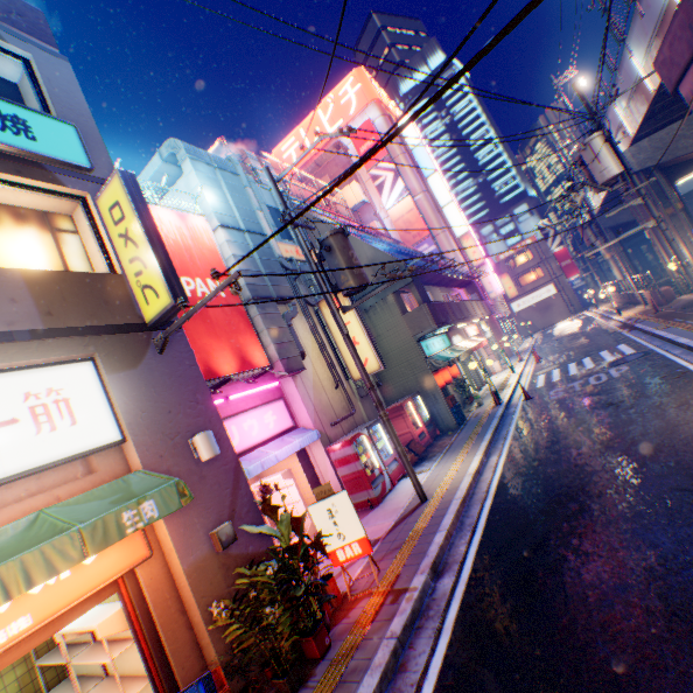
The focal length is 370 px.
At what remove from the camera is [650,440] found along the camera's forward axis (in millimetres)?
7691

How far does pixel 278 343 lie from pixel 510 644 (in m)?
8.59

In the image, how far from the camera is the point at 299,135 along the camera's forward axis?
140ft

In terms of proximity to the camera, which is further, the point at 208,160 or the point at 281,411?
the point at 208,160

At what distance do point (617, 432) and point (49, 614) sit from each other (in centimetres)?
1077

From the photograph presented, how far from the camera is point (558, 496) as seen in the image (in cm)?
717

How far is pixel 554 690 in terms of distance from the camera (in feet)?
11.9

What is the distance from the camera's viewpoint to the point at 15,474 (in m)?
4.22

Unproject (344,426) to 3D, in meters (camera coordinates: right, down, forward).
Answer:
(-0.07, 2.73, 12.70)

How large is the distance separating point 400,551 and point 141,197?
8104 mm

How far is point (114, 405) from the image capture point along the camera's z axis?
540cm

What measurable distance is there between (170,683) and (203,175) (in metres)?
12.3

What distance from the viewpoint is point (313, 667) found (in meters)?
5.17

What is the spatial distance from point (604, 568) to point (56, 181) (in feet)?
32.8

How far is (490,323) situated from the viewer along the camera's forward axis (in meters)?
35.4

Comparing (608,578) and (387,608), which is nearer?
(608,578)

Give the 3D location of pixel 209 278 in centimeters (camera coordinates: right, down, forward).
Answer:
(-381, -189, 1033)

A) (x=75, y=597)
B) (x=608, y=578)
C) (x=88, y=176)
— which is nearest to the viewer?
(x=75, y=597)

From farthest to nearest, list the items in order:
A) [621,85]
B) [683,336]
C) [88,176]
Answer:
[621,85]
[683,336]
[88,176]

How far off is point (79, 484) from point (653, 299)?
30392 mm

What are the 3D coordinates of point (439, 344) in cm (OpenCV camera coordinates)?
(464, -8, 1879)

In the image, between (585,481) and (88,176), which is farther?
(585,481)

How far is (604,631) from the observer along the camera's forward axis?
400 centimetres
